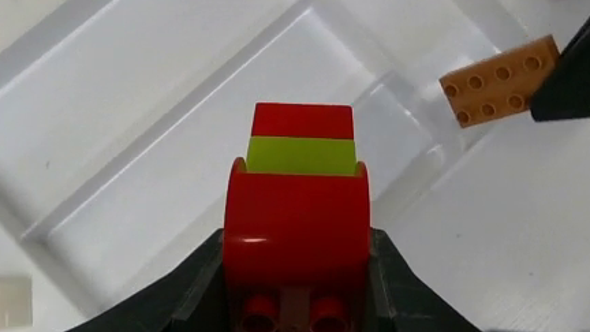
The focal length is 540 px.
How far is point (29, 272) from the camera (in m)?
0.365
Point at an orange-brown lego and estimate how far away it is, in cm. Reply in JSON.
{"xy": [488, 90], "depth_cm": 27.5}
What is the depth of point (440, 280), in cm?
39.5
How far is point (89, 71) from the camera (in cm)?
38.7
